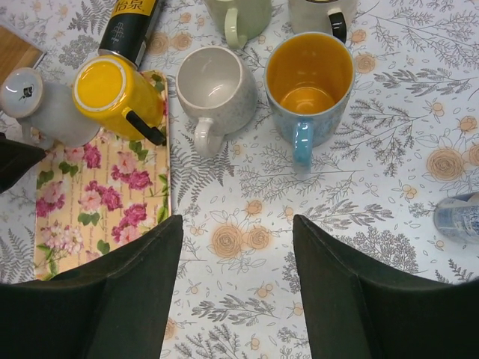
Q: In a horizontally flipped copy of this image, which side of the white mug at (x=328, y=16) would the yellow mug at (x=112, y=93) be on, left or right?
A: right
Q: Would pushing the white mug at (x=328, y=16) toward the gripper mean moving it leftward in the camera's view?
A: yes
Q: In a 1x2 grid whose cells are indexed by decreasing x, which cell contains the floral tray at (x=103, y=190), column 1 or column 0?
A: column 1
